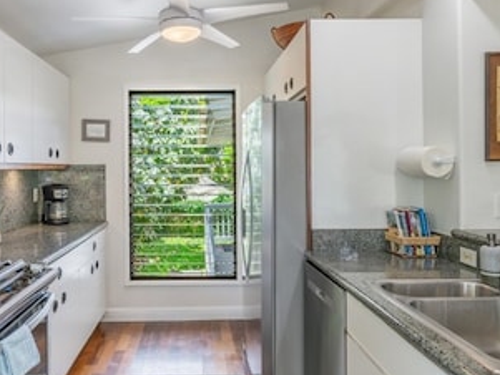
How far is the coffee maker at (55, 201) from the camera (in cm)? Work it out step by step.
Edges: (55, 182), (55, 225)
Actual size ≈ 36.1 cm
Size in the image = 225 - 182 = 43 px
Focal length ≈ 450 px
Depth = focal length · actual size / size in the image = 450 · 36.1 / 43 = 377.8 cm
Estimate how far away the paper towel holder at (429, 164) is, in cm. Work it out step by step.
Edges: (396, 159), (455, 163)
Actual size ≈ 29.1 cm
Size in the image = √((455 - 396)² + (163 - 159)²) = 59 px
Depth = focal length · actual size / size in the image = 450 · 29.1 / 59 = 221.9 cm
